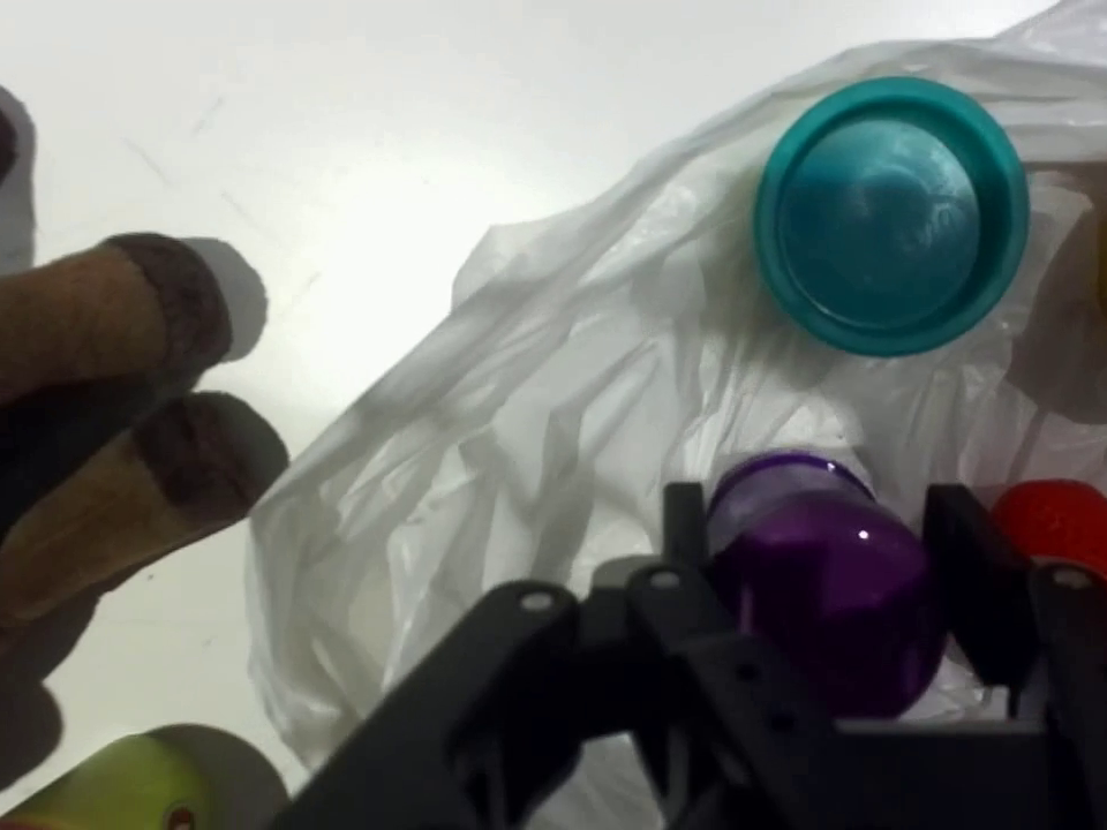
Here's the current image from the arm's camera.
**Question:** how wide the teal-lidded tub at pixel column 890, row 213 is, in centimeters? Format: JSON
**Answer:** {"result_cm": 5}

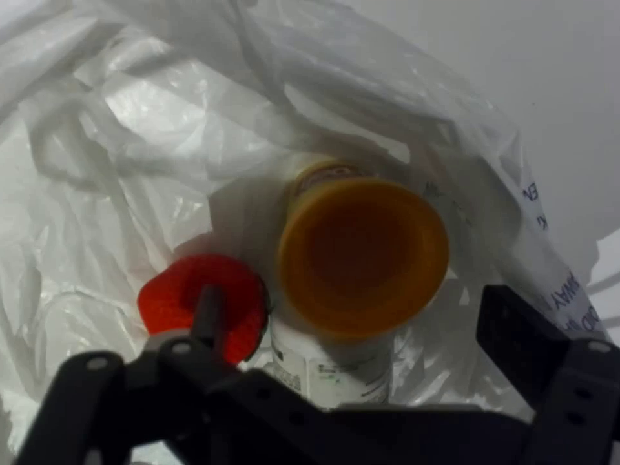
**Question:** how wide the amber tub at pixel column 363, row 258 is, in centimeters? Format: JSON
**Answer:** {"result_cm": 5}

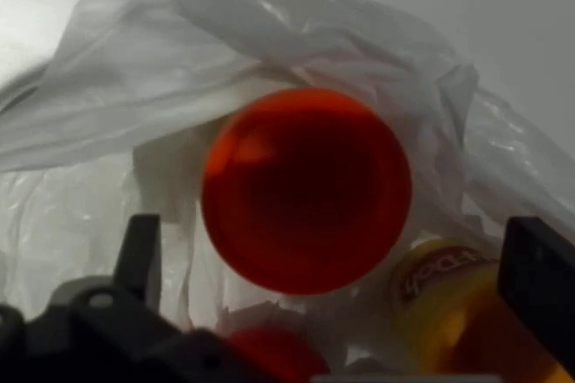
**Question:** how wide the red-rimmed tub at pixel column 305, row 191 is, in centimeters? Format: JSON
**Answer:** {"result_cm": 5}

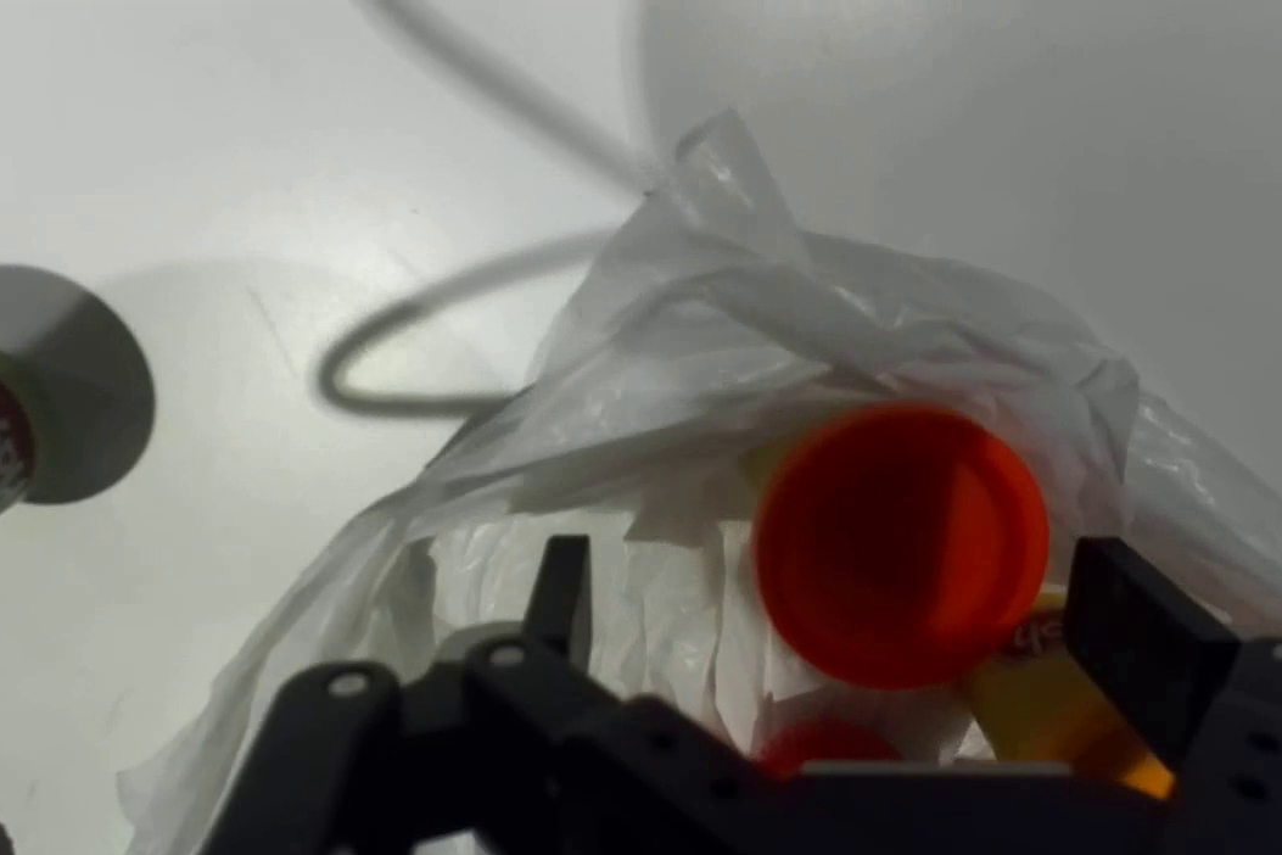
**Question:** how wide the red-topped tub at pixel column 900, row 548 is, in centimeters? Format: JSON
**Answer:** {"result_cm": 5}

